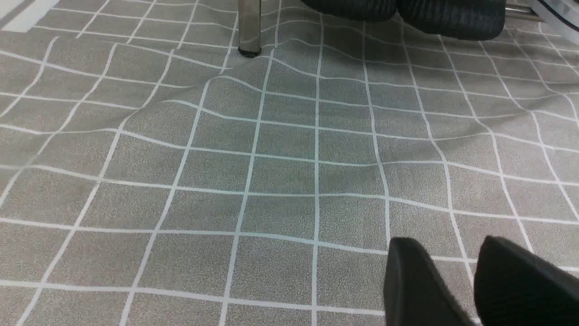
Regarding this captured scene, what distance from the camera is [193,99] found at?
0.340 meters

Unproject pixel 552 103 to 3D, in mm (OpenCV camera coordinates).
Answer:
(249, -61, 391)

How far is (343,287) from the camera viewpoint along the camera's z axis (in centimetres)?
23.3

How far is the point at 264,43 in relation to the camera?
1.386ft

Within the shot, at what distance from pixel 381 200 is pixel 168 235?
14.2 centimetres

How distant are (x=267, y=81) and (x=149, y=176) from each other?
148mm

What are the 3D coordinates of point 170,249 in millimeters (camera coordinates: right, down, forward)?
(-71, 48, 240)

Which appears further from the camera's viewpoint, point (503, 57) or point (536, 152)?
point (503, 57)

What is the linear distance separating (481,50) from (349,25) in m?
0.151

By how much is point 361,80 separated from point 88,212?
0.865 feet

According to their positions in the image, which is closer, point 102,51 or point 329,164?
point 329,164

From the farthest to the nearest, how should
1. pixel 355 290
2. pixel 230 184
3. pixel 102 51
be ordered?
1. pixel 102 51
2. pixel 230 184
3. pixel 355 290

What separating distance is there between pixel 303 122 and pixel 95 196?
166mm

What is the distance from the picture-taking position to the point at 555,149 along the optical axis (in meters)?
0.344

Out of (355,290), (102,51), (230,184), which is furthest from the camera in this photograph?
(102,51)

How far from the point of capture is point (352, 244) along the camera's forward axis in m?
0.255

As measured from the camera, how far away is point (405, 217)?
0.275 m

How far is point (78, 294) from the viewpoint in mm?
215

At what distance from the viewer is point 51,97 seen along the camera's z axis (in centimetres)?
33.0

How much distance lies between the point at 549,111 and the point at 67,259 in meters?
0.409

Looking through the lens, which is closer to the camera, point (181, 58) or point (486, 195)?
point (486, 195)

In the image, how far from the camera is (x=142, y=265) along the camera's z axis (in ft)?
0.757

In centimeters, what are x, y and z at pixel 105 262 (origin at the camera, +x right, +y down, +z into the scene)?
(-10.4, 5.3, 23.0)
